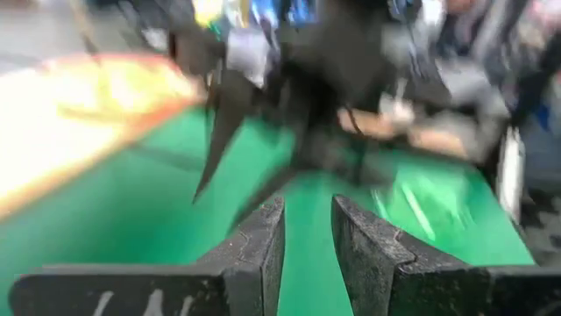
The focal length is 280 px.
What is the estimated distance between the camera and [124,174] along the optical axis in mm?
459

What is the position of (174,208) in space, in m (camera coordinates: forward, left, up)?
(0.413, 0.158, -0.070)

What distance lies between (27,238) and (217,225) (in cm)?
22.4

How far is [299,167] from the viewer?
0.636ft

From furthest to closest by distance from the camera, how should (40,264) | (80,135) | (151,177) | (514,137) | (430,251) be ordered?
1. (514,137)
2. (151,177)
3. (40,264)
4. (80,135)
5. (430,251)

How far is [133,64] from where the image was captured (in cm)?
39.6

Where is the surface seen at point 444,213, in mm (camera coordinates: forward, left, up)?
(482, -277, -91)

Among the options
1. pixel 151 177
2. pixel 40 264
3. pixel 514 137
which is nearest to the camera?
pixel 40 264

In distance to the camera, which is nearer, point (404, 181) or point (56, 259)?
point (56, 259)

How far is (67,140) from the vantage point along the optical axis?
0.260 metres

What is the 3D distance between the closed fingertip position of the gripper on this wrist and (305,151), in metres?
0.089

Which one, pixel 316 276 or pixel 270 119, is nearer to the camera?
pixel 270 119

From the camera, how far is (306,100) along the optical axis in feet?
0.606

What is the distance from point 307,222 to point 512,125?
1.479 feet

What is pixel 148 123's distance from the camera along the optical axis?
30.5 centimetres

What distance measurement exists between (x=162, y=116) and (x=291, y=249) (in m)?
0.231

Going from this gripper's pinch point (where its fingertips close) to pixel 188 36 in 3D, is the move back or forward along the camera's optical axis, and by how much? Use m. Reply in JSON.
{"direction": "forward", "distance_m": 0.062}

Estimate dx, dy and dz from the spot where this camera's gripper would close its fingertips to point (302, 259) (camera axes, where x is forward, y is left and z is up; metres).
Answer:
(0.258, -0.016, -0.109)

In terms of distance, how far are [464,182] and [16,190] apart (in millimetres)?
674

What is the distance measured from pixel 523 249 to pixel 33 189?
0.609 m

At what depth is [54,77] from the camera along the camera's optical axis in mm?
345

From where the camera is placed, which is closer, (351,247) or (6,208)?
(351,247)

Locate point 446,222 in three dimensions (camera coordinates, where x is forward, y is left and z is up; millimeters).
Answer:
(462, -269, -101)

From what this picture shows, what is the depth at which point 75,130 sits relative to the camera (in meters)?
0.274

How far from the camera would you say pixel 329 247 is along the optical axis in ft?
1.276

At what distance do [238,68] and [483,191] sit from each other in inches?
22.72

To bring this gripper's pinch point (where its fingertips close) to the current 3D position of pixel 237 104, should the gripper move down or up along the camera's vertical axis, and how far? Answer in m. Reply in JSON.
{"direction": "up", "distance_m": 0.055}
